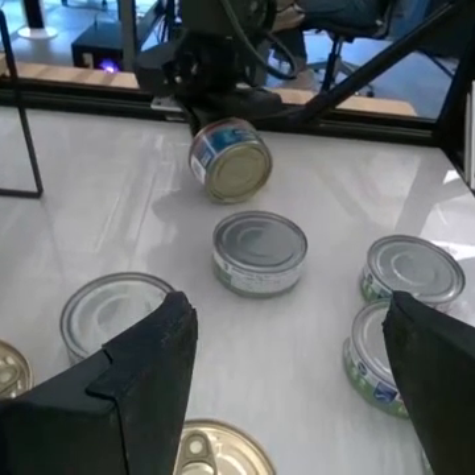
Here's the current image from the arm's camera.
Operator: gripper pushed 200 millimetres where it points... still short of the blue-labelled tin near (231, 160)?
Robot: Yep.
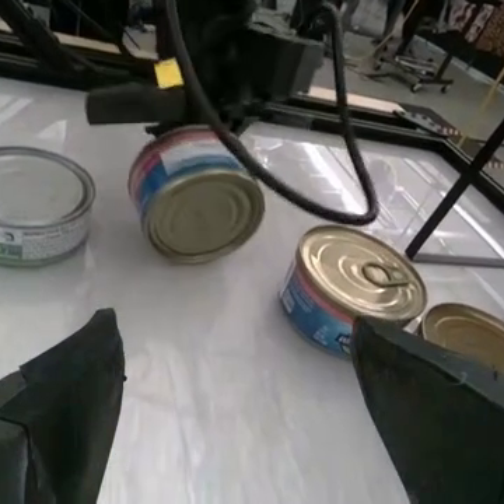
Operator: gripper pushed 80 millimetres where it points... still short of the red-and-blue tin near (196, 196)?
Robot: Yep.
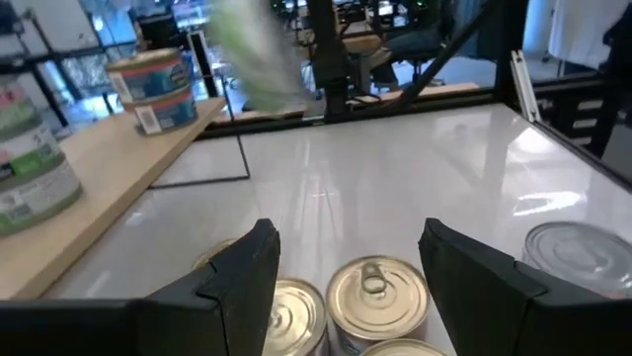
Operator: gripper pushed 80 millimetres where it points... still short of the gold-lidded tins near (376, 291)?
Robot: Yep.
